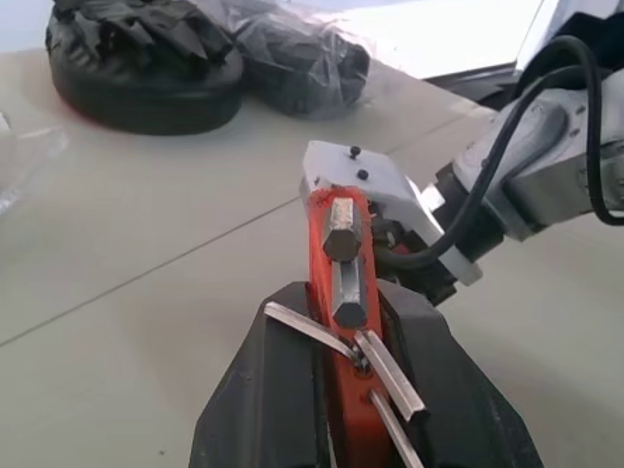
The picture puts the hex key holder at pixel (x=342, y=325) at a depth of 7.6 cm.
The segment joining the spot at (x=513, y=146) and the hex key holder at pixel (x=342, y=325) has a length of 22.8 cm.
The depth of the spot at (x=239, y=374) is 6.9 cm.
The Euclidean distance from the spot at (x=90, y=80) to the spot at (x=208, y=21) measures 14.4 cm.
